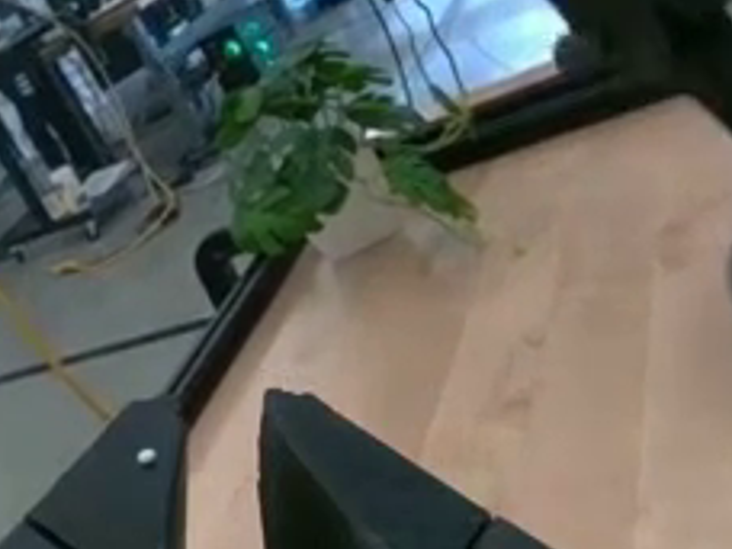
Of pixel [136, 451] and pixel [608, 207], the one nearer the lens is pixel [136, 451].
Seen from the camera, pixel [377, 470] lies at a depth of 87 mm.
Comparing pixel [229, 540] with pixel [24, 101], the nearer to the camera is pixel [229, 540].
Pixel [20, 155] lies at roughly 4192 mm from the camera.
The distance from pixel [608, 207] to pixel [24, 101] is 3980 mm.
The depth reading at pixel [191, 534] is 508 mm.
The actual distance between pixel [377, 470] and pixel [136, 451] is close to 20 mm.
